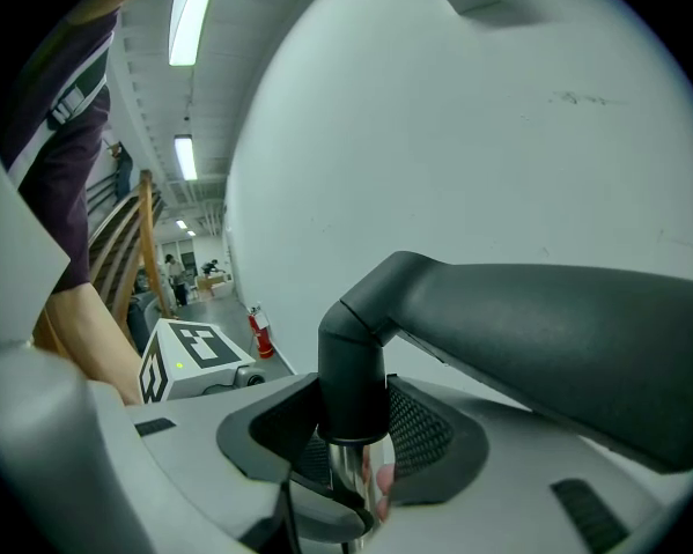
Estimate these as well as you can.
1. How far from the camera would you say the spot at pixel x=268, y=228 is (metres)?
0.860
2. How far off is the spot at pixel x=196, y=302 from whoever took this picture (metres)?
2.885
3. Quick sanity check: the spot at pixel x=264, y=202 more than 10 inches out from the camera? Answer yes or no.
yes
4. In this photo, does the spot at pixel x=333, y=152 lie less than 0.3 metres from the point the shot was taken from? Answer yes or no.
no
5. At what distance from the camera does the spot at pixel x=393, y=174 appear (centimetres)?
27.2
